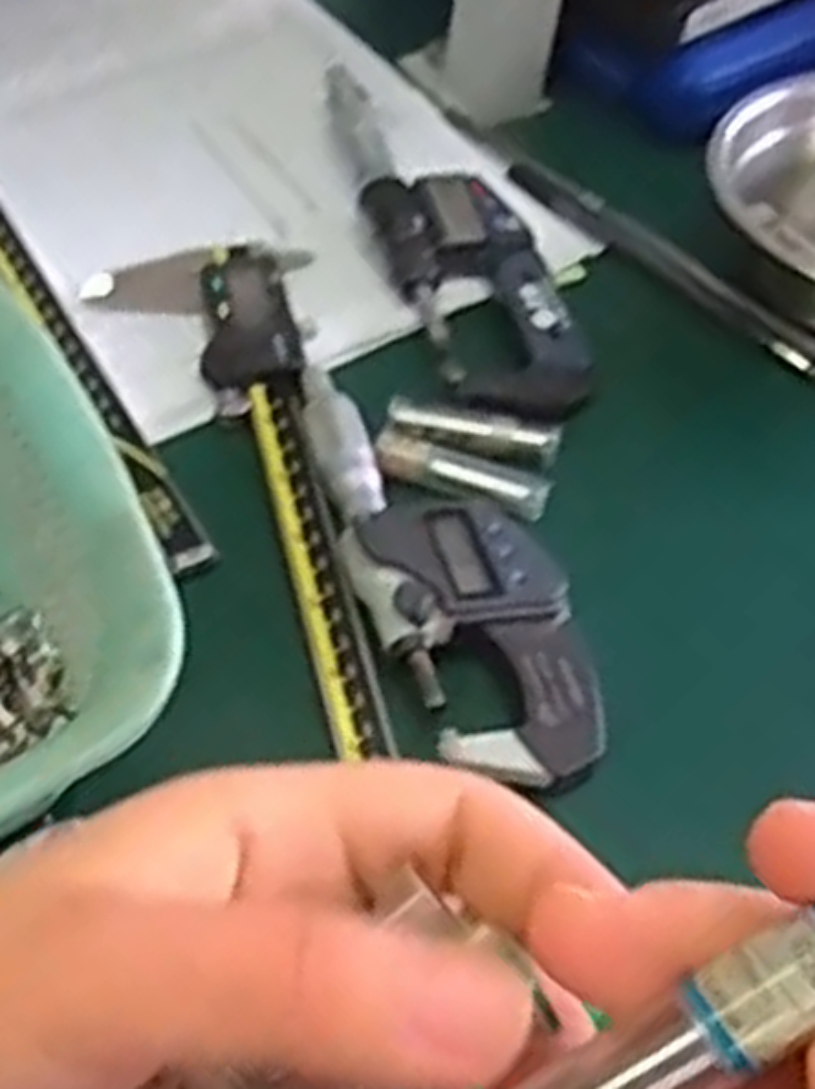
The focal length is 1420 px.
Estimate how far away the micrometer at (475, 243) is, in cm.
53.1
